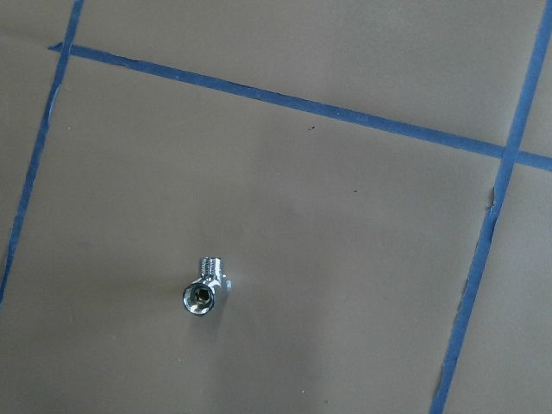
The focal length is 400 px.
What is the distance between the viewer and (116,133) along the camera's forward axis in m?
0.362

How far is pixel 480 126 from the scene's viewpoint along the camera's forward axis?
0.322 m

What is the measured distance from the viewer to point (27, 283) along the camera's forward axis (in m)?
0.370

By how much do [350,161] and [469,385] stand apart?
204 millimetres

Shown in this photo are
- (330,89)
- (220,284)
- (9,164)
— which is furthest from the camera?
(9,164)

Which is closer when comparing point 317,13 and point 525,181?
point 525,181

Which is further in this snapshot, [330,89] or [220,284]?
[330,89]

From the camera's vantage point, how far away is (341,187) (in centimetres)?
33.5

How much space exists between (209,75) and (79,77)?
0.123m

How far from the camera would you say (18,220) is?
373 millimetres

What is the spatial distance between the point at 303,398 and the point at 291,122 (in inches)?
9.20

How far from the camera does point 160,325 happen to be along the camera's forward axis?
35.2 centimetres

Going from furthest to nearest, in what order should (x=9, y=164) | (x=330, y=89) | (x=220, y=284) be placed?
1. (x=9, y=164)
2. (x=330, y=89)
3. (x=220, y=284)

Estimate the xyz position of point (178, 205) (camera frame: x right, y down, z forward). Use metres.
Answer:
(-0.088, 0.000, 0.353)

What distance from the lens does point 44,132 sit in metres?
0.371

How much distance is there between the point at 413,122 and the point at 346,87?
0.063 metres

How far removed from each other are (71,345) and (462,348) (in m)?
0.340

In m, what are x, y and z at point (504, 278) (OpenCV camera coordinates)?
(0.182, 0.058, 0.317)

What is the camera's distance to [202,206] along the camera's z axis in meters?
0.350

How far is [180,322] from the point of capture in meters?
0.350

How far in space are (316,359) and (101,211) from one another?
0.230 meters

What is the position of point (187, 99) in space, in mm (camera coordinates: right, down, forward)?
(-79, -94, 354)
